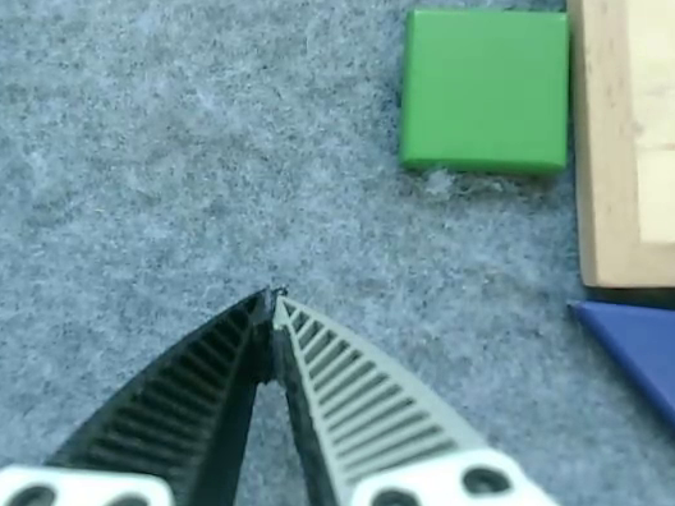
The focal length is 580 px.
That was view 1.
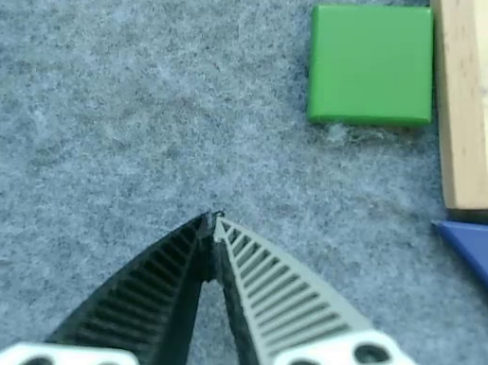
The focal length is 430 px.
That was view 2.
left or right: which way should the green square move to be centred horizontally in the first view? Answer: left
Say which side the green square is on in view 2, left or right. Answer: right
